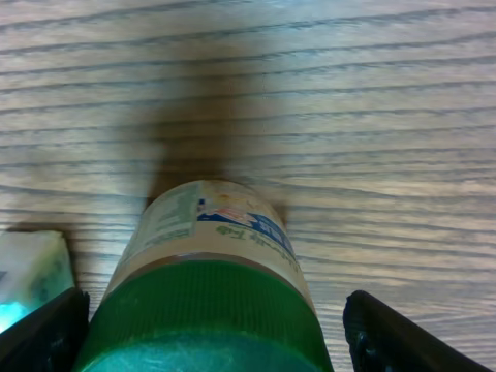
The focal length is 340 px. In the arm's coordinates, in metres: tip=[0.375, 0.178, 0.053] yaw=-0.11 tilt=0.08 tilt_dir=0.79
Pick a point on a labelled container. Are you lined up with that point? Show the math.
Labelled container: at (207, 309)
Spot straight below the gripper: (220, 216)
Offset right in the image ≈ -0.005 m
Offset up in the image ≈ 0.017 m (measured parallel to the ground, though from here the point appears below the landing spot)
Image right, in the arm's axes = (cos(yaw), sin(yaw)) = (cos(-0.11), sin(-0.11)) = (0.994, -0.110)
Image up, in the arm's axes = (-sin(yaw), cos(yaw)) = (0.110, 0.994)
Move = offset right · image right + offset up · image up = -0.005 · (0.994, -0.110) + 0.017 · (0.110, 0.994) = (-0.003, 0.017) m
Goal = tip + move = (0.375, 0.178) + (-0.003, 0.017) = (0.372, 0.195) m
Length of the move = √((-0.003)² + 0.017²) = 0.017 m
Lined up (within 0.02 m)? 0.017 < 0.02, so yes
